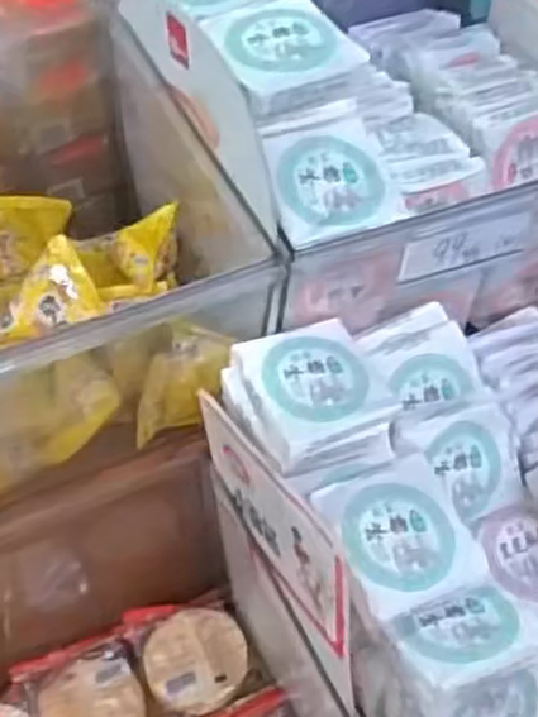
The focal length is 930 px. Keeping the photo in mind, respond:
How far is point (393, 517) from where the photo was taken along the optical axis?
565 millimetres

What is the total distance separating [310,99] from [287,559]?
28.4cm

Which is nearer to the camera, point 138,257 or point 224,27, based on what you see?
point 224,27

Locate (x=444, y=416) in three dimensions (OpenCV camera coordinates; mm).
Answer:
(118, 39, 631)

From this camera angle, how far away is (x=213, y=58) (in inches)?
22.36

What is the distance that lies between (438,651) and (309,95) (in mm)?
335

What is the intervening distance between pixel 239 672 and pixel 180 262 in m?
0.31

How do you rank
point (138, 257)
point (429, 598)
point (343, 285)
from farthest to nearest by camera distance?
point (138, 257) → point (343, 285) → point (429, 598)

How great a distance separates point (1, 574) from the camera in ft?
2.49

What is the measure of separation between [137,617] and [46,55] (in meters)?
0.44

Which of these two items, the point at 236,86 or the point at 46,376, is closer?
the point at 236,86

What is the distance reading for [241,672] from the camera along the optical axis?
69.8 centimetres

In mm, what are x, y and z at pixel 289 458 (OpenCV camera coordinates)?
(12, 61, 567)

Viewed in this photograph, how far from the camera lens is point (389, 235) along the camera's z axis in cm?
58.0

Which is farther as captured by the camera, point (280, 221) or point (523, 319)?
point (523, 319)

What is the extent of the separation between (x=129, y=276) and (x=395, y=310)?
197 mm

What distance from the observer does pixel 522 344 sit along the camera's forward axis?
729 millimetres

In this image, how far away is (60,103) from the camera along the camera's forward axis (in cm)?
74.6

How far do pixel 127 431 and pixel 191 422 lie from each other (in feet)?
0.15

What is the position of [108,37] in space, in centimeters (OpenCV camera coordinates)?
(-12.3, -24.5, 70.9)

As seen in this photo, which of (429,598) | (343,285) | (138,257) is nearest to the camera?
(429,598)

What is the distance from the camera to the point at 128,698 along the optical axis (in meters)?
0.69

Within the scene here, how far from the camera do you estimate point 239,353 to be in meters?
0.61
